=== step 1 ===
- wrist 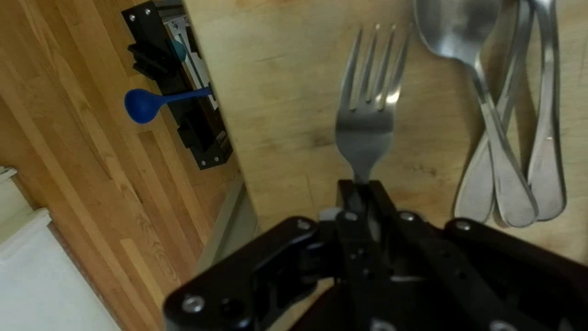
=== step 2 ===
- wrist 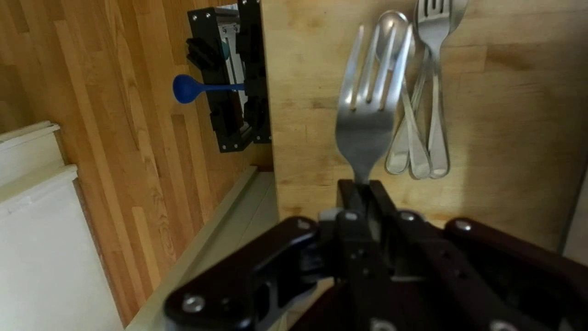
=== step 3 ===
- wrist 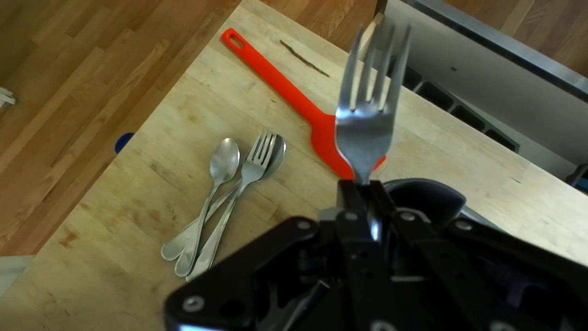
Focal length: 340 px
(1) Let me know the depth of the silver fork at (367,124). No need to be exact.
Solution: 157 mm
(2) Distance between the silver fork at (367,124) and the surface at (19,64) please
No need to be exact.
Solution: 1913 mm
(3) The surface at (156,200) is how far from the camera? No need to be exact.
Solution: 408 mm
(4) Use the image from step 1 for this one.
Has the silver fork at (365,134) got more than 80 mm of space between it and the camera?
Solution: Yes
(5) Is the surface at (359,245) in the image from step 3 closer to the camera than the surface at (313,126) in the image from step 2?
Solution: Yes
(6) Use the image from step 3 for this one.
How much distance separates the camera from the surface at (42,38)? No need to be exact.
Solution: 1534 mm
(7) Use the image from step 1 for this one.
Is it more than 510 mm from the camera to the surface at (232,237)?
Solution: Yes
